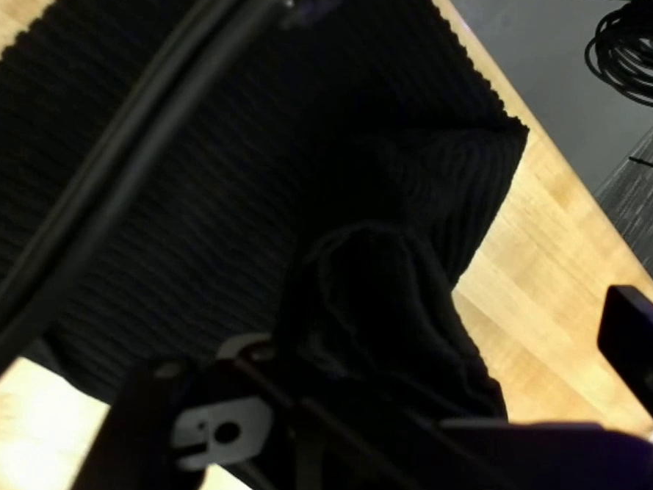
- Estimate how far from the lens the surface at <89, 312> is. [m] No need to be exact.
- 0.23 meters
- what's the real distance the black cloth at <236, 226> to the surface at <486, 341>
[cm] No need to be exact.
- 19 centimeters
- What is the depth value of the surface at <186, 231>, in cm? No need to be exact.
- 23 centimeters
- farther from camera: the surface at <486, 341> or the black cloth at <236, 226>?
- the surface at <486, 341>
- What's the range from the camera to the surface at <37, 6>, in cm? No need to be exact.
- 19 centimeters
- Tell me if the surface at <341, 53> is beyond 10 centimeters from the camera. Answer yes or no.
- yes
